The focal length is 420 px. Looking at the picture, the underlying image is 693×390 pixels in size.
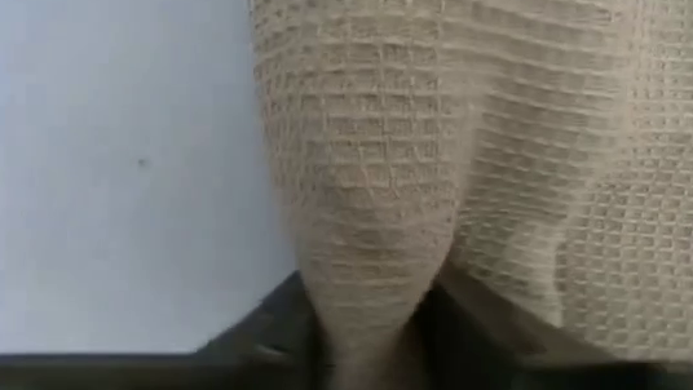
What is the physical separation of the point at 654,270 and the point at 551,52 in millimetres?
61

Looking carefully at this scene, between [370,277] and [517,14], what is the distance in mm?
63

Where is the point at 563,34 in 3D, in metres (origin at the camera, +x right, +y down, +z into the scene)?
(0.047, -0.035, 0.091)

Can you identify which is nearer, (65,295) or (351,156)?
(351,156)

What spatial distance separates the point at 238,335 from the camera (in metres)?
0.062

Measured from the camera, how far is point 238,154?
0.097m

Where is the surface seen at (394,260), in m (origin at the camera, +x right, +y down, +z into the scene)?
(0.010, 0.013, 0.085)

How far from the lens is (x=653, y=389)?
37 millimetres

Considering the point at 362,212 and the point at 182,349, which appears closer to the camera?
the point at 362,212

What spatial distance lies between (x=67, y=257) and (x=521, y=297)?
11.1 cm

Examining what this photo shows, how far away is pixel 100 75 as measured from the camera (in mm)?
94

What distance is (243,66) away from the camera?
0.094 m

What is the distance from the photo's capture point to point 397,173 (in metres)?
0.083

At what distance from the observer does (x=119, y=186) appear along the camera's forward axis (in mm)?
97

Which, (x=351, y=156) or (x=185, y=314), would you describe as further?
(x=185, y=314)

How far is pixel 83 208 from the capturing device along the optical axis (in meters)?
0.098

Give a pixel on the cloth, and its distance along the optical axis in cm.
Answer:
(362, 218), 8.2 cm

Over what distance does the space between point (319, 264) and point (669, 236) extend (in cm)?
8.7
